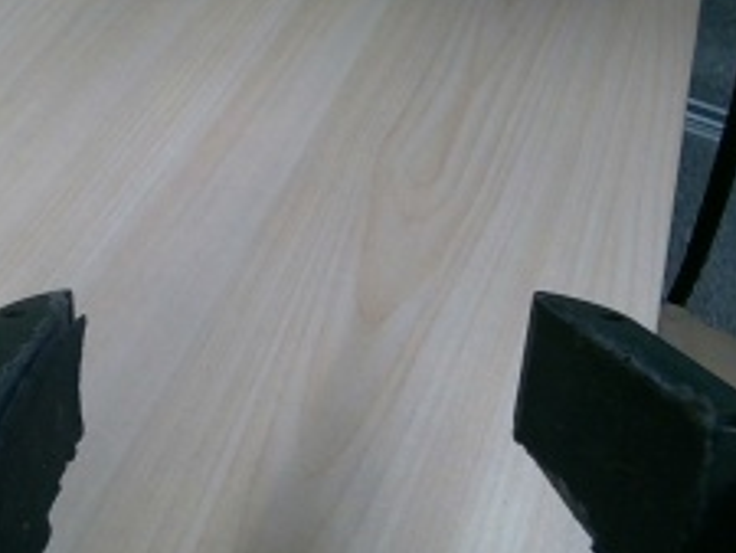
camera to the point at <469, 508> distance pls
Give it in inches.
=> Approximately 6.3 in.
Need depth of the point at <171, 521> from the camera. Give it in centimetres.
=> Approximately 14.3 cm.
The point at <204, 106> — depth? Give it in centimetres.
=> Approximately 21.4 cm.
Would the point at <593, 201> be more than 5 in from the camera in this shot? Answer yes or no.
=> Yes.
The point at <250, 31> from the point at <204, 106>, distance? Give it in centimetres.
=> Approximately 4.1 cm.
